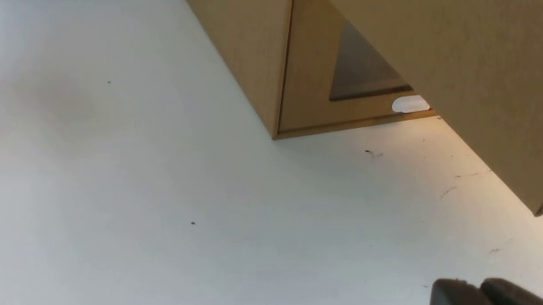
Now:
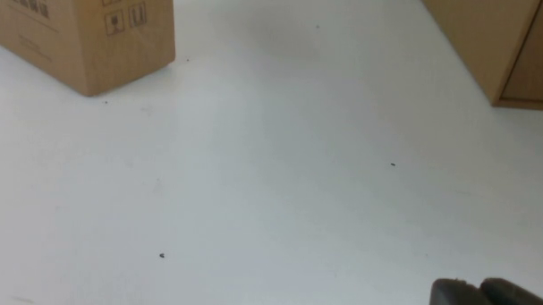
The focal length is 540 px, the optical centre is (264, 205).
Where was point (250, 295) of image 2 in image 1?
out of view
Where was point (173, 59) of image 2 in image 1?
out of view
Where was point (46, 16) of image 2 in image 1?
out of view
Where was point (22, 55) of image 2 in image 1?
out of view
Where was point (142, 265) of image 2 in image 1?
out of view
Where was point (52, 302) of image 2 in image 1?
out of view
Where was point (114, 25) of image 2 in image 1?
out of view
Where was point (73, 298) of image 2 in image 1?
out of view
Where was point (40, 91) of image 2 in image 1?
out of view
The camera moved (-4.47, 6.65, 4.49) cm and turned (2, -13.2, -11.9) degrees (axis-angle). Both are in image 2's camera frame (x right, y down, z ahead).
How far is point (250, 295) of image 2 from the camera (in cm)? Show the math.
Same point in image 1: out of view, so can't triangulate
Estimated depth ≈ 24.3 cm
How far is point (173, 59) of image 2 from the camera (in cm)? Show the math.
Same point in image 1: out of view, so can't triangulate
Estimated depth ≈ 40.5 cm
